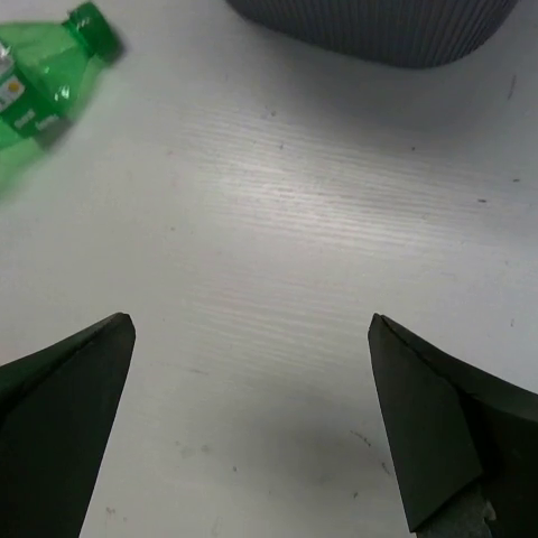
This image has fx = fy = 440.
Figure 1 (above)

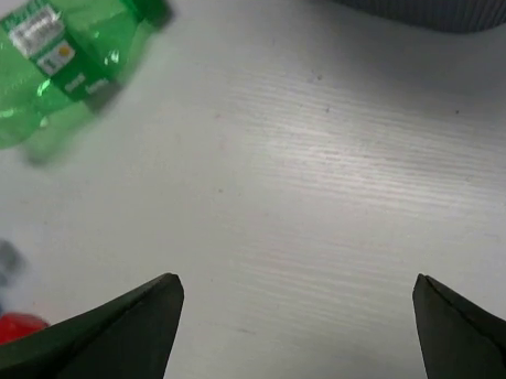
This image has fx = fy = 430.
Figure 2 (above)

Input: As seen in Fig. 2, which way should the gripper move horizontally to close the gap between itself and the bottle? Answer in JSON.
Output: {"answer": "left"}
